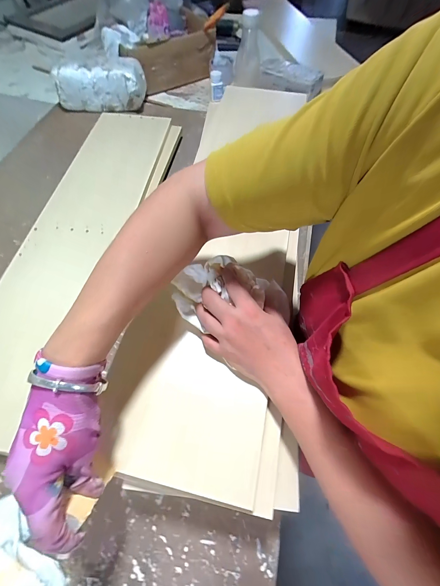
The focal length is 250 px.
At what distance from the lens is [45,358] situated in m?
0.208

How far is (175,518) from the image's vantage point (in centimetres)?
34.5

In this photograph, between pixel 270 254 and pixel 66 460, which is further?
pixel 270 254

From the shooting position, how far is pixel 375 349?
8.47 inches

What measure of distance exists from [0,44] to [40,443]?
72.08 inches

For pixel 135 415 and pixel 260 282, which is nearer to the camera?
pixel 135 415

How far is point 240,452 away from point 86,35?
1.556 meters

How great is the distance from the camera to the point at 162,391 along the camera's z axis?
0.301 meters

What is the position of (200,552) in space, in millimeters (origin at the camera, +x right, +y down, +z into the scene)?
(-26, 340, 328)

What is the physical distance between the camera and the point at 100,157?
2.567 feet

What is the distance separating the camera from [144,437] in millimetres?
281

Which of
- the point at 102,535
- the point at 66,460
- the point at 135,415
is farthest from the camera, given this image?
the point at 102,535

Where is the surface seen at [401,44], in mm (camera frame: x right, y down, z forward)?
(111, -152, 154)

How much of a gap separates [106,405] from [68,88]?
942 millimetres

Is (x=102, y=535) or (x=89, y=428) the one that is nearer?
(x=89, y=428)

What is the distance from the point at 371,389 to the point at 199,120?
0.903 metres

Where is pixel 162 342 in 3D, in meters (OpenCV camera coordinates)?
(-0.079, 0.067, 0.341)

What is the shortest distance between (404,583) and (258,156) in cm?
35.6

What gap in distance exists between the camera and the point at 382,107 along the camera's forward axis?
15.5 cm

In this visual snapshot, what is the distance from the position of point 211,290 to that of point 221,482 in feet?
0.684

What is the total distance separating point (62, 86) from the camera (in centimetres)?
75.8

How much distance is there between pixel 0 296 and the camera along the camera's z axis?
45.0cm

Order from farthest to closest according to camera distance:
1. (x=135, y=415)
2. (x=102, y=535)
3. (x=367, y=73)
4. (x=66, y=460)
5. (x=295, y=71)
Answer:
(x=295, y=71) > (x=102, y=535) > (x=135, y=415) > (x=66, y=460) > (x=367, y=73)
